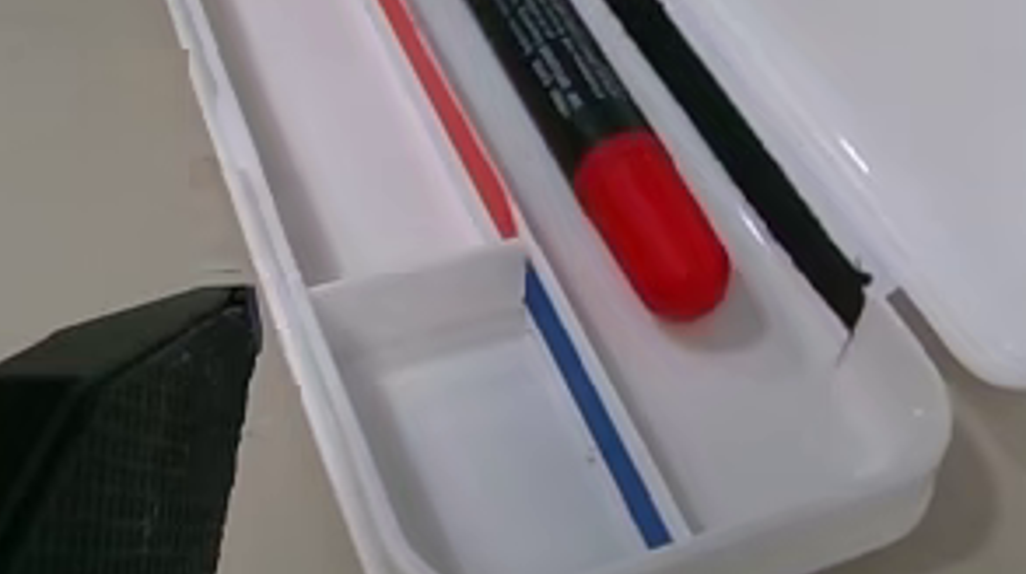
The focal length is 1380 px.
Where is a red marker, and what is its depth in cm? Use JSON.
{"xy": [632, 197], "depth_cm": 22.7}
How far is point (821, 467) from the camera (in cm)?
20.5
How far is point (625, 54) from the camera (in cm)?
26.9
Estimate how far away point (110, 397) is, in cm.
7.6
